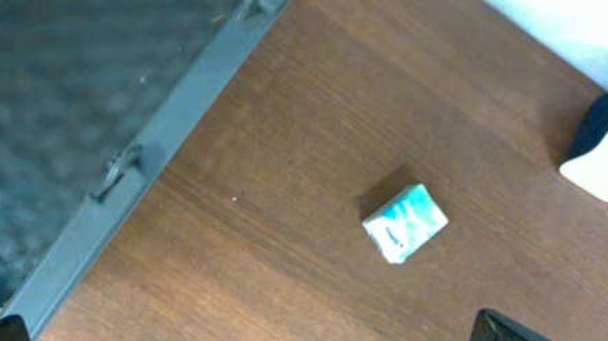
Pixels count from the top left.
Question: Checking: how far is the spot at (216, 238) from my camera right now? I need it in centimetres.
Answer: 44.4cm.

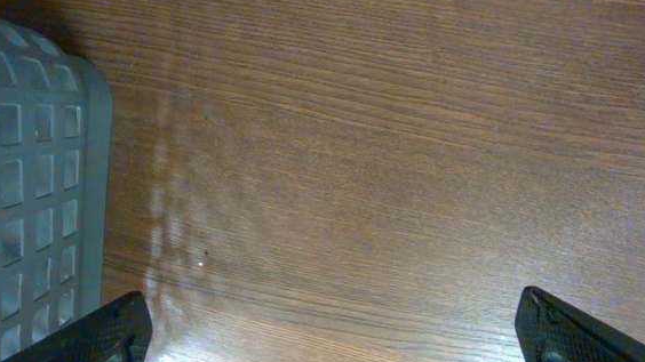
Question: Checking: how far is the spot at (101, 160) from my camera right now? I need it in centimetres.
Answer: 30.7cm.

